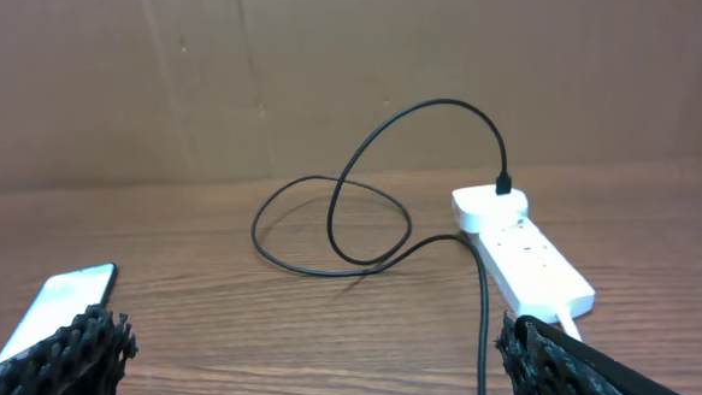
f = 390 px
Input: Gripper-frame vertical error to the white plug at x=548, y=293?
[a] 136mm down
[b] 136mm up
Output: [a]
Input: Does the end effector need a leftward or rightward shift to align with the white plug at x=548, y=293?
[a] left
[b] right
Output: [b]
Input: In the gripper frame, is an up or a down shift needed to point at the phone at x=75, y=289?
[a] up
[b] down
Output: [b]
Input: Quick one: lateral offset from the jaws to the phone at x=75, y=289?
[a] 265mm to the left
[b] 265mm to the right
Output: [a]
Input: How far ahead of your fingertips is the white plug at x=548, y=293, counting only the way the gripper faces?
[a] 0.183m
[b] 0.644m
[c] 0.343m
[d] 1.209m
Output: [a]
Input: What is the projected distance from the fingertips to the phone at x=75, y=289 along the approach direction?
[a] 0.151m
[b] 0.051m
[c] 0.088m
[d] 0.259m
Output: [d]
